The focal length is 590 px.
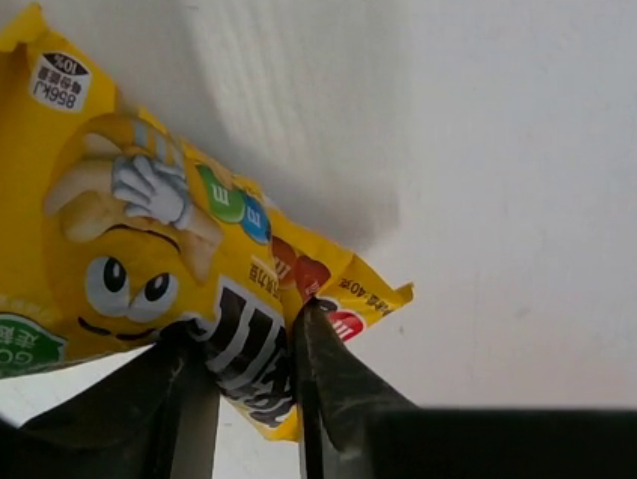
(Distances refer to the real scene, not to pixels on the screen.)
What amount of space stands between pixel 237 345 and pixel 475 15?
0.095 meters

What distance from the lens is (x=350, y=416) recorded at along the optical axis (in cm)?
7.7

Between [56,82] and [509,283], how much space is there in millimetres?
170

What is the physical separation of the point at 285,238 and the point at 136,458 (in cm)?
7.1

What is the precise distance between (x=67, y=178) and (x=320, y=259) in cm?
6.4

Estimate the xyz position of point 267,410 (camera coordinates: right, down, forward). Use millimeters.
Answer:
(-12, 39, 133)

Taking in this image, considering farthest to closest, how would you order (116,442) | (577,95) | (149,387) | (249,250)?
(577,95)
(249,250)
(149,387)
(116,442)

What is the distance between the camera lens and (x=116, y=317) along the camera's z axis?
0.095 m

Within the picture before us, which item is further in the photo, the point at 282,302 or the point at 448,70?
the point at 448,70

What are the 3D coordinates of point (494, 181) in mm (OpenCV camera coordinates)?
(52, -17, 179)

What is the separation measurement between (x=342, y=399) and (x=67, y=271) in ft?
0.152

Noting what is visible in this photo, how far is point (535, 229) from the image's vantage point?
20.0cm

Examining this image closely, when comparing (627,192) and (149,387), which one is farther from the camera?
(627,192)

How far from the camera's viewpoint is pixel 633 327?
0.268 meters

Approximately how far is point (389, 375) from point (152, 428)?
15.9cm

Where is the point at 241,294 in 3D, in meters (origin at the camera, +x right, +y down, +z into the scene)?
(-0.015, 0.011, 0.113)

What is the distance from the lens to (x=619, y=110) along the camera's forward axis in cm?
18.0

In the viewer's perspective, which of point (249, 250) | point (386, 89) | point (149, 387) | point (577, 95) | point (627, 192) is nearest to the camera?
point (149, 387)

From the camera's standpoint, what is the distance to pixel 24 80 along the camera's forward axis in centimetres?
8.8

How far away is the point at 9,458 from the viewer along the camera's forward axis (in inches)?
1.64

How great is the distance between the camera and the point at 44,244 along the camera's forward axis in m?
0.088

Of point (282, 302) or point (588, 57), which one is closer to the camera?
point (282, 302)

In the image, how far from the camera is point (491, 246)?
0.197 metres
